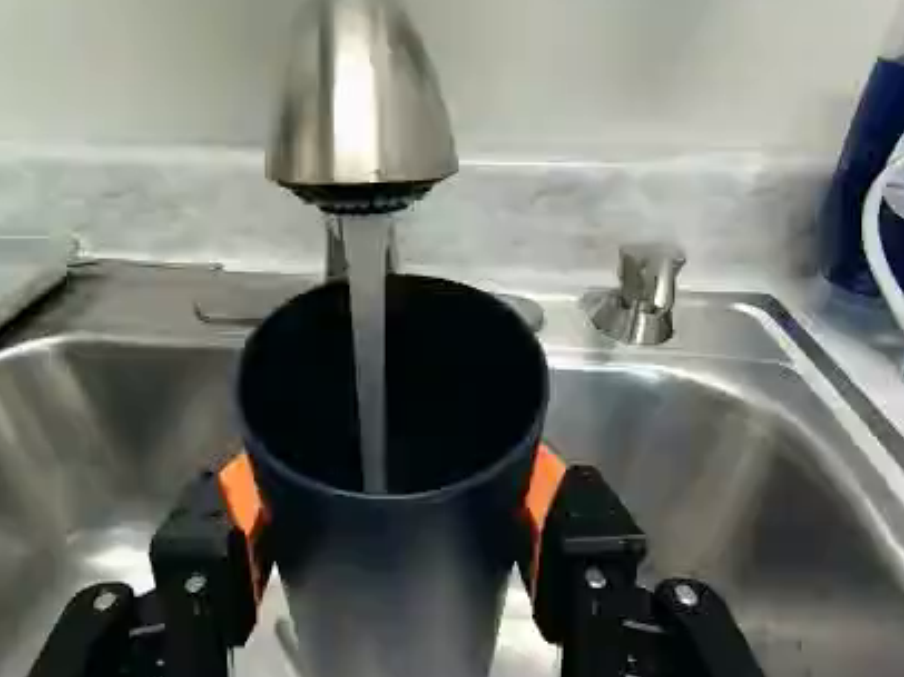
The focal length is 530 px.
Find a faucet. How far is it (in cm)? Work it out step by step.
Location: (629, 312)
Endpoints: (623, 342), (641, 243)
Size in the image = sqrt((641 - 623)**2 + (342 - 243)**2) = 101 px
True size ~ 6.9 cm
Depth = focal length * true size / size in the image = 530 * 6.9 / 101 = 36.2 cm
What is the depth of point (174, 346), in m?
0.39
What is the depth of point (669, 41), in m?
0.38
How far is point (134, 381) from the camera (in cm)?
40.6
